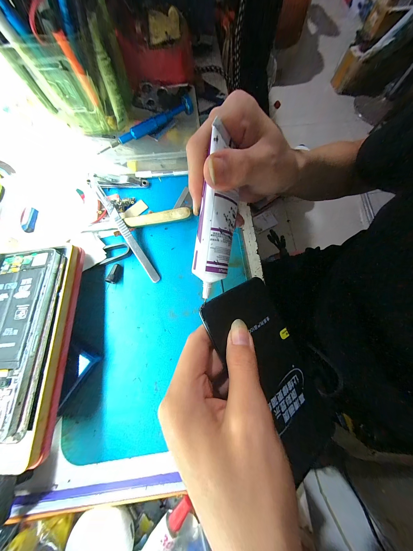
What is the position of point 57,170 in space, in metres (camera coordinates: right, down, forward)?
(-0.172, -0.121, 0.208)

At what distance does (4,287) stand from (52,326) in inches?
2.68

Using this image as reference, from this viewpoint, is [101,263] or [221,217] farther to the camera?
[101,263]

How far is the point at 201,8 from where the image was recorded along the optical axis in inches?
9.22

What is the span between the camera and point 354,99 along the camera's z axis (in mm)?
1424

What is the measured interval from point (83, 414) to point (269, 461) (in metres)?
0.172

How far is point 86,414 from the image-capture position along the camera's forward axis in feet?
0.557

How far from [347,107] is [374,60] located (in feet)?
0.841

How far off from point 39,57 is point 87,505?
0.358 meters

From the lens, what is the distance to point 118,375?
0.179 m

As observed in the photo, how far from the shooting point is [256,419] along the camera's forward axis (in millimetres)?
98

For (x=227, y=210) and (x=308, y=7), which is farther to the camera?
(x=308, y=7)

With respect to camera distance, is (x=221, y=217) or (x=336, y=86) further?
(x=336, y=86)

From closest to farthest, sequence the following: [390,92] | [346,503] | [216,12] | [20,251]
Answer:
[20,251] → [216,12] → [346,503] → [390,92]

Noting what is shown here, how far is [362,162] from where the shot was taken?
30.2 centimetres

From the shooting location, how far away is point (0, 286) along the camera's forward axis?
0.178 m

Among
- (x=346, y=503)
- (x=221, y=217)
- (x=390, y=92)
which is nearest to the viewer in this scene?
(x=221, y=217)

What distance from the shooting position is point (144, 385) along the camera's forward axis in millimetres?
176

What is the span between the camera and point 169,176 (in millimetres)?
227

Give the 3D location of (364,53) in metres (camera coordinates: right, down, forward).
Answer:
(1.109, -1.555, 1.266)

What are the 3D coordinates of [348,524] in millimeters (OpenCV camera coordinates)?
(389, 681, 493)

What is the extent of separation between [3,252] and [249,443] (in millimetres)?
275

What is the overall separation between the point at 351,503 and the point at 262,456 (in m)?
0.843
